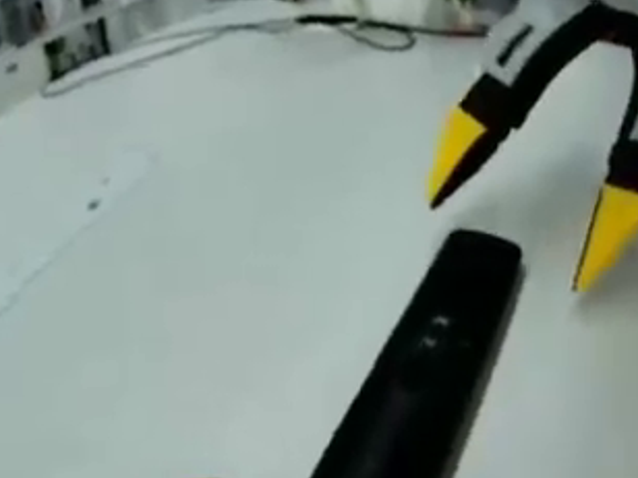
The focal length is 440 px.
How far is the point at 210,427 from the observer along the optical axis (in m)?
0.162

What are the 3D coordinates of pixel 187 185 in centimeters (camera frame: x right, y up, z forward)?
(-9.5, 3.9, 30.6)

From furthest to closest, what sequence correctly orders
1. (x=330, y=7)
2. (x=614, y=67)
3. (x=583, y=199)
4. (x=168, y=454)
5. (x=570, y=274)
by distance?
(x=330, y=7)
(x=614, y=67)
(x=583, y=199)
(x=570, y=274)
(x=168, y=454)

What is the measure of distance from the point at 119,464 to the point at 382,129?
0.939ft

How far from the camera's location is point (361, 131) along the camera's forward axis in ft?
1.099

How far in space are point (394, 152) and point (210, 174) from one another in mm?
133

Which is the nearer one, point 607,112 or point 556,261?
point 556,261

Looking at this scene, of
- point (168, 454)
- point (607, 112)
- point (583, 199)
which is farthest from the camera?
point (607, 112)

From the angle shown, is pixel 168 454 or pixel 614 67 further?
pixel 614 67

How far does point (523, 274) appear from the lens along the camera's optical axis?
0.653 ft

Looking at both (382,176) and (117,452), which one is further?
(382,176)

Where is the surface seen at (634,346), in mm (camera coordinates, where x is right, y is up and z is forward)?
(139, -48, 155)

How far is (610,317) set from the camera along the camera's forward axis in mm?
169

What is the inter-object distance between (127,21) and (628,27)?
275.4 cm

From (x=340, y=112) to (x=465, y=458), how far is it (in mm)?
297

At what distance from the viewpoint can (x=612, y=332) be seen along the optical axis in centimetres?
16.4

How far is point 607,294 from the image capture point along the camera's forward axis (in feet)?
0.592

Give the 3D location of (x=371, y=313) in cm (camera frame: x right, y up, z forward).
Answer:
(2.3, -3.3, 19.5)

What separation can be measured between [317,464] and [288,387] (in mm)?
40

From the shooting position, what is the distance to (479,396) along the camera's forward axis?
0.506ft

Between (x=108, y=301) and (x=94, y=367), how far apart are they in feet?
0.144

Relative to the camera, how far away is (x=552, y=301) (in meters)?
0.184

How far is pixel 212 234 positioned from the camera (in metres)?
0.256
